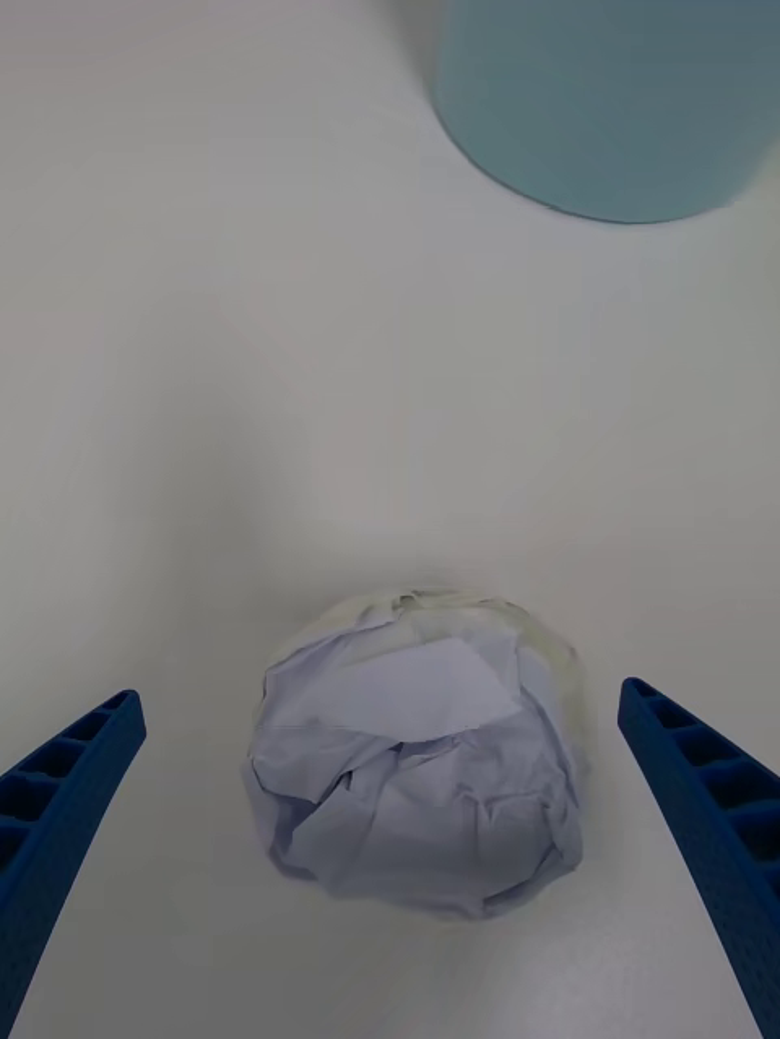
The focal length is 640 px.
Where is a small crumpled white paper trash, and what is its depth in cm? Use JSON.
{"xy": [420, 760], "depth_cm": 10.9}
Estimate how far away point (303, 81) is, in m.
0.279
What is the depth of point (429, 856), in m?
0.110
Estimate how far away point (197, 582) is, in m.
0.187
